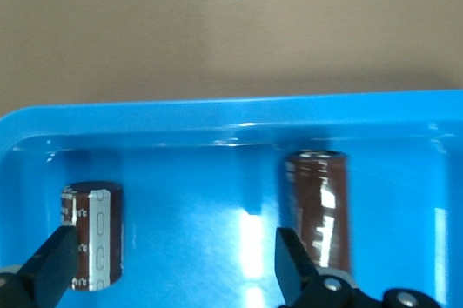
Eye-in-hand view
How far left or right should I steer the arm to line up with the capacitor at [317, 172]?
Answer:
It's 6.6 cm to the right.
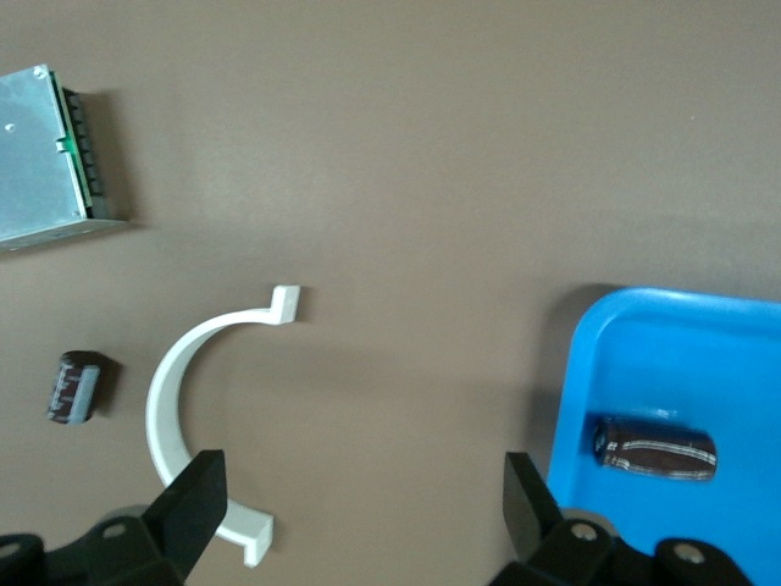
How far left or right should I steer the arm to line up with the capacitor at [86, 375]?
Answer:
It's 20.6 cm to the left.
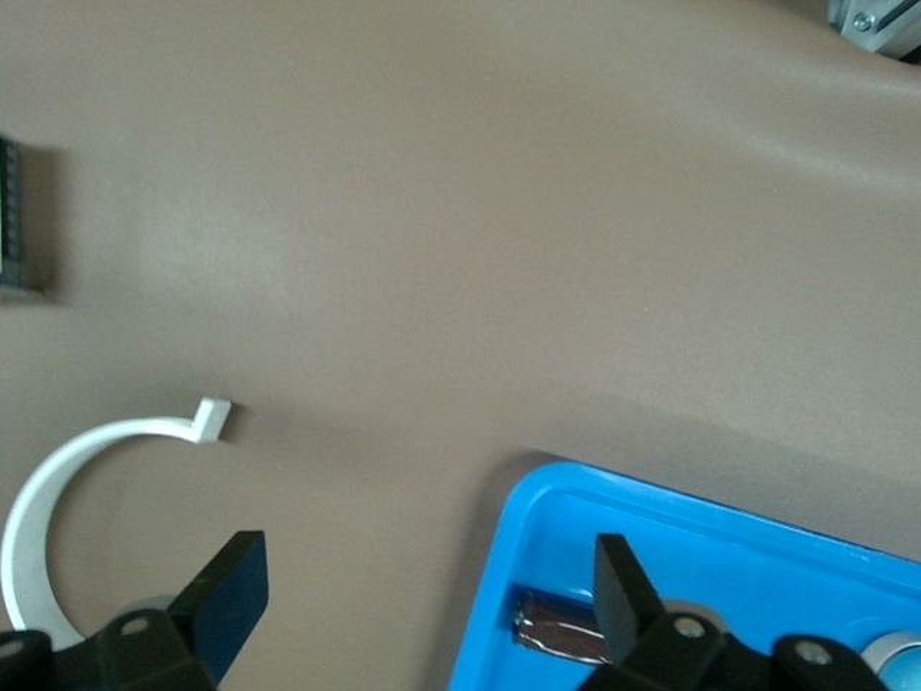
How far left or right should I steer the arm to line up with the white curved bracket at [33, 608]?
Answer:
It's 24.2 cm to the left.
